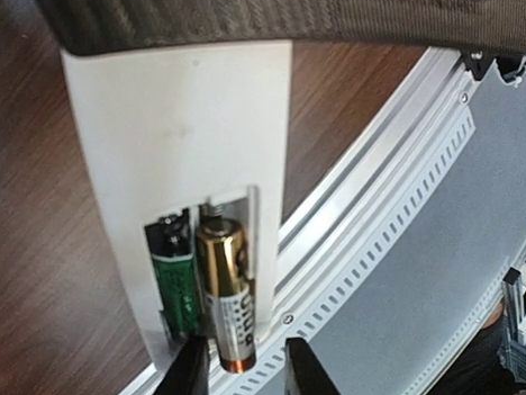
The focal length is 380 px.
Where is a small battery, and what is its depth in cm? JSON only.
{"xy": [221, 240], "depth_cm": 7.5}
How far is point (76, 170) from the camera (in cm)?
20.6
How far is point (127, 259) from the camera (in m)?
0.068
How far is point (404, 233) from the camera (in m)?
0.356
